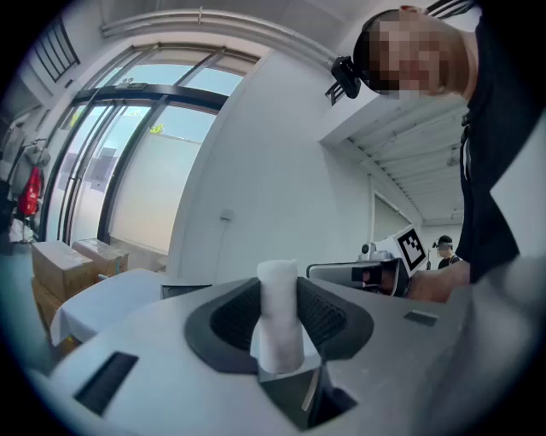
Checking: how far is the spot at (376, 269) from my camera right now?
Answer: About 14.0 centimetres.
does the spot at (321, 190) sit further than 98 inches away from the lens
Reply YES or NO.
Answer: NO.
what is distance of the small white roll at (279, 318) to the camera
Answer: About 8.9 centimetres.
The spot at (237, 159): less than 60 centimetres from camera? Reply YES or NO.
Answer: NO.
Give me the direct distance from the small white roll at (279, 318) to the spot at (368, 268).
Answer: About 13.5 centimetres.
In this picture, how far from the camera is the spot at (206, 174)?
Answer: About 92.6 centimetres.
